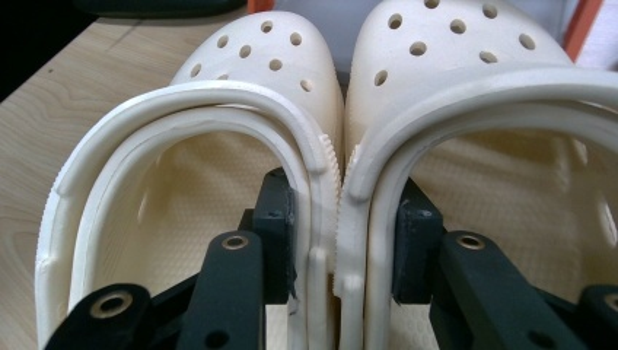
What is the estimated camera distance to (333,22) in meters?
0.268

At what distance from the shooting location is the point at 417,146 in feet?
0.246

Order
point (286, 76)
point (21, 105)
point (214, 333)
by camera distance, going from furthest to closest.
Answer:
point (21, 105), point (286, 76), point (214, 333)

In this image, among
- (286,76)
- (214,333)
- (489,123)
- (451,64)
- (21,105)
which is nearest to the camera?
(214,333)

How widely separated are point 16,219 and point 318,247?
283mm

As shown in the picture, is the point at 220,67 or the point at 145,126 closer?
the point at 145,126

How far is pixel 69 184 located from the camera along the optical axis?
0.091 metres

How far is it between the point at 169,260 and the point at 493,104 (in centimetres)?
15.0

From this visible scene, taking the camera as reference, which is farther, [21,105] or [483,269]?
[21,105]

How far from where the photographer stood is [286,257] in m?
0.078

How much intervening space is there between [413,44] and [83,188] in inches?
4.46

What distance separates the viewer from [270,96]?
8.4 centimetres

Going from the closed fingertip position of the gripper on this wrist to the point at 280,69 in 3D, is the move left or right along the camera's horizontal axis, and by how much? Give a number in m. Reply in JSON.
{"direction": "left", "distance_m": 0.020}

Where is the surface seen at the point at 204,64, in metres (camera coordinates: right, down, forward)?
(-0.045, -0.048, 0.138)

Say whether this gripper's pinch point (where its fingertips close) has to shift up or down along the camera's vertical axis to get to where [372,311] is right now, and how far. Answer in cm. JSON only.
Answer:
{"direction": "down", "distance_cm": 2.8}

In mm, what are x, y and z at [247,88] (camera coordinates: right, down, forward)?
(-16, -23, 84)

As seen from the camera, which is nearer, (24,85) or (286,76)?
(286,76)

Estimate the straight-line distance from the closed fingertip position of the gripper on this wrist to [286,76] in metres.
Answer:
0.048

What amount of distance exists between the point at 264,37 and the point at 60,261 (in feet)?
0.385

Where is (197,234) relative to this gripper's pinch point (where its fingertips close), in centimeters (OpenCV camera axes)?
(-6.6, 2.4, 5.1)

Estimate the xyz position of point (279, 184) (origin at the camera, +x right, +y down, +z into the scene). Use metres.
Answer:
(-0.008, 0.003, 0.092)

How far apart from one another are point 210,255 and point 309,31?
130 mm

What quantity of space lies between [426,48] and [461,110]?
0.046m

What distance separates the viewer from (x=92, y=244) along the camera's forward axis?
9.5cm

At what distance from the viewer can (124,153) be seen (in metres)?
0.092

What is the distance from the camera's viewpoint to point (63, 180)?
9.1cm

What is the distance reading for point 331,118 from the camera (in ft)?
0.413
